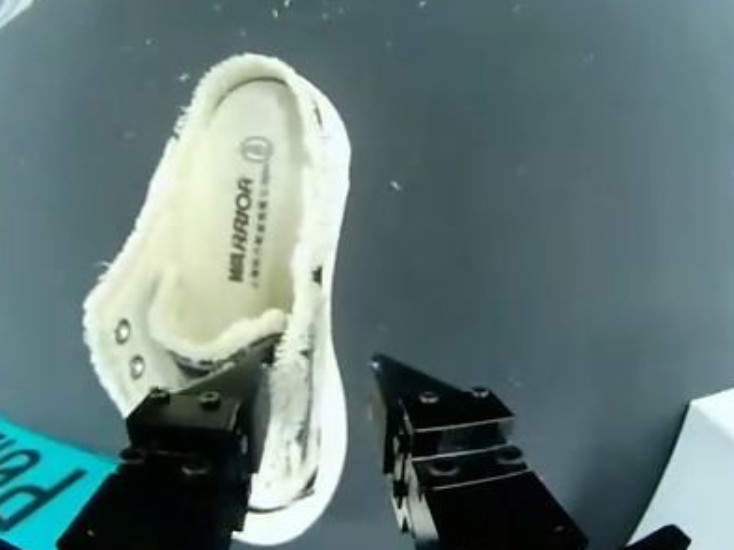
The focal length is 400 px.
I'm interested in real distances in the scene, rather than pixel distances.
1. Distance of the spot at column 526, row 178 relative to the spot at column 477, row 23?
85 mm
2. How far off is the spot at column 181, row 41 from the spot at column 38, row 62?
161 mm
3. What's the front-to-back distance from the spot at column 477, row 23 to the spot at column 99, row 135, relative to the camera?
35 mm
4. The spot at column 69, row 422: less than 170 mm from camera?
no
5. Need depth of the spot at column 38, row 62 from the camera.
202 mm
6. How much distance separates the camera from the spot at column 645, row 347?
191 mm
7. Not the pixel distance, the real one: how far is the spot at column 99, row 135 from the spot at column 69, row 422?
248 mm
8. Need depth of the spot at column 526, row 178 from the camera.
183 mm
